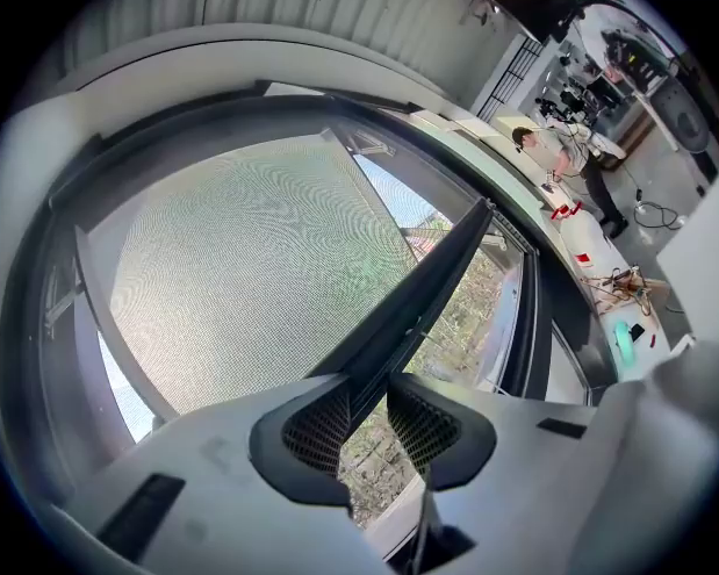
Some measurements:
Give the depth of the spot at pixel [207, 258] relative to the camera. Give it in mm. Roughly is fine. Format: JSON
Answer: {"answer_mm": 306}
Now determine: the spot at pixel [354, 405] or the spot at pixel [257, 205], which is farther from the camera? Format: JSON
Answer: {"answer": "spot at pixel [257, 205]"}
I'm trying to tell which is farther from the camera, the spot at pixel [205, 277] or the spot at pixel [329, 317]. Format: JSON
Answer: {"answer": "spot at pixel [329, 317]"}
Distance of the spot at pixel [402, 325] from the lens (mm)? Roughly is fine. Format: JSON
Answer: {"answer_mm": 118}
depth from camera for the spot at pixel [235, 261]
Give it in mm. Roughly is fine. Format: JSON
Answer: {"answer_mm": 337}
